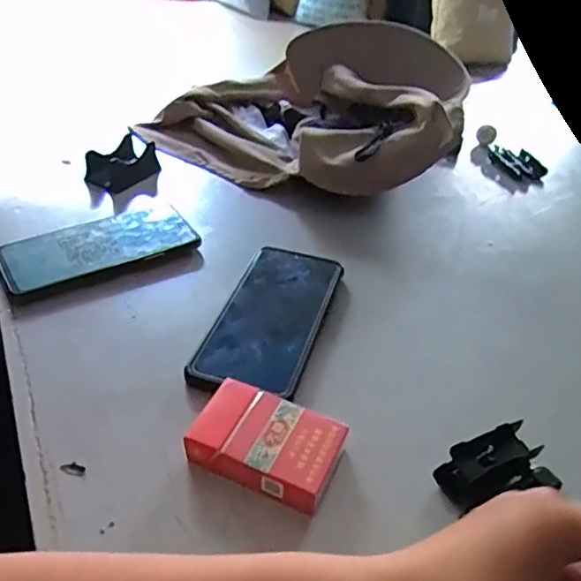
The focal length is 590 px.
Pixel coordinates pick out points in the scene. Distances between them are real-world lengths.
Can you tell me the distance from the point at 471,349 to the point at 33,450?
0.330m

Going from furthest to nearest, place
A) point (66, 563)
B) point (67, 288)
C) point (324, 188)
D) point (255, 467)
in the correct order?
1. point (324, 188)
2. point (67, 288)
3. point (255, 467)
4. point (66, 563)

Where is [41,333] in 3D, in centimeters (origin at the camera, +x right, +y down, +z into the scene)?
(-18.9, 3.2, 45.0)

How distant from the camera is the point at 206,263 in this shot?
53.4 centimetres

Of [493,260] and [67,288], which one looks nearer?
[67,288]

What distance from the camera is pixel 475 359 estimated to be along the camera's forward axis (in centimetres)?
47.4

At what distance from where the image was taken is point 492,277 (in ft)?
1.776

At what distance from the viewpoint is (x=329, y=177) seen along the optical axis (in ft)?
1.947

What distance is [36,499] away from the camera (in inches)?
13.87

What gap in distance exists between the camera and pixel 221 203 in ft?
2.026

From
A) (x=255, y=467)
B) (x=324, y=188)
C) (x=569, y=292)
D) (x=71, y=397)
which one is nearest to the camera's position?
(x=255, y=467)

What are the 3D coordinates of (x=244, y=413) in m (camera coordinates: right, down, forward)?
(-0.029, 0.078, 0.374)

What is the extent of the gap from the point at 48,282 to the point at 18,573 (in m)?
0.307

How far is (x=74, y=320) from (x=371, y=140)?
13.05 inches

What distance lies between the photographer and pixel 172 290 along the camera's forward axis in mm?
500

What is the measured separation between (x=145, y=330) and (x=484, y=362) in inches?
10.59

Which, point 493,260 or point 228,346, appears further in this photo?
point 493,260

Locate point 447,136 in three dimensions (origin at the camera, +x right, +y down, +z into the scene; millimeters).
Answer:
(158, -155, 598)

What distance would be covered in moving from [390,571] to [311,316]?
0.851 feet

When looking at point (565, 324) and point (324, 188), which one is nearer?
point (565, 324)

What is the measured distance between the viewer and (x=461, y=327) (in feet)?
1.620

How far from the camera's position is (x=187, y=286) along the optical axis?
50.5cm

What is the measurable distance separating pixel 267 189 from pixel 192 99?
0.187m
